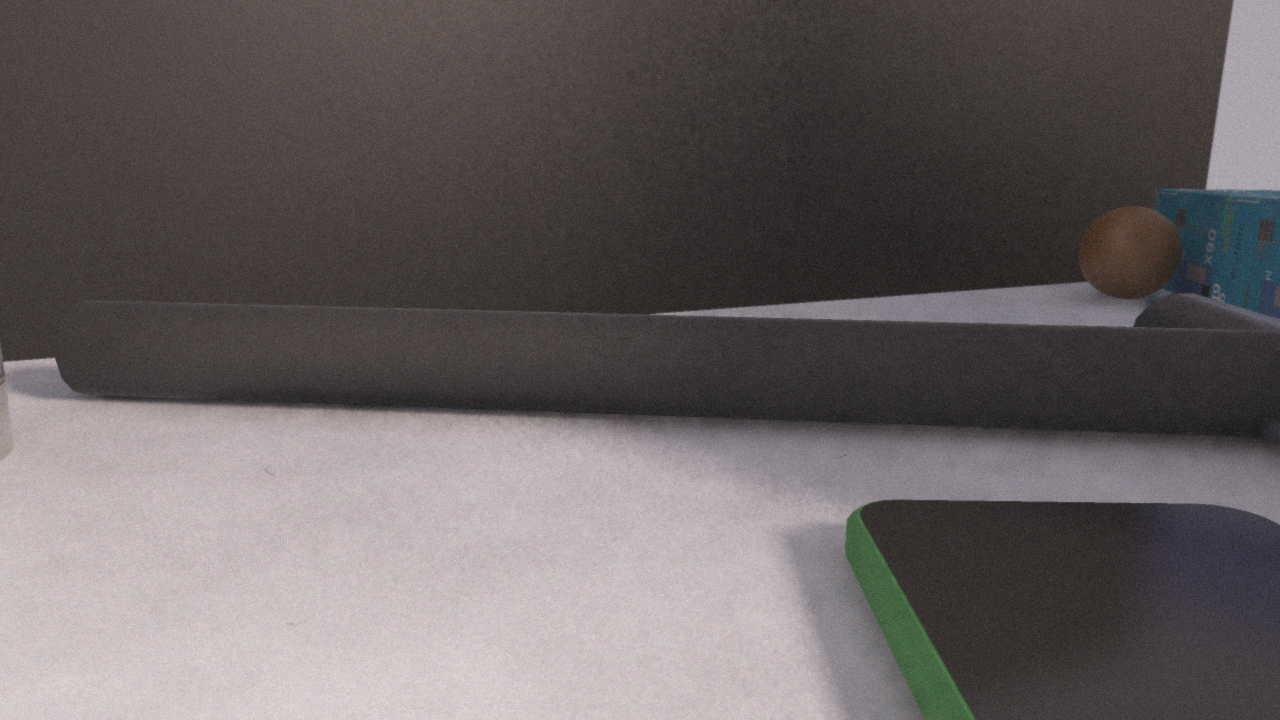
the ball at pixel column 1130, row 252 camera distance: 40.3 cm.
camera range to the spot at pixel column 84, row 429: 21.2 cm.
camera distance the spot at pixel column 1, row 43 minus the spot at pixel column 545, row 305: -11.7 cm.
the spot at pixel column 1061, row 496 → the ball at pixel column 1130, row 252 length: 27.5 cm.
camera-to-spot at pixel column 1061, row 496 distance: 17.6 cm.
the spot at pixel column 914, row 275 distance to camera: 56.0 cm.
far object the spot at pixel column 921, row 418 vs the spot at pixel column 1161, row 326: The spot at pixel column 1161, row 326.
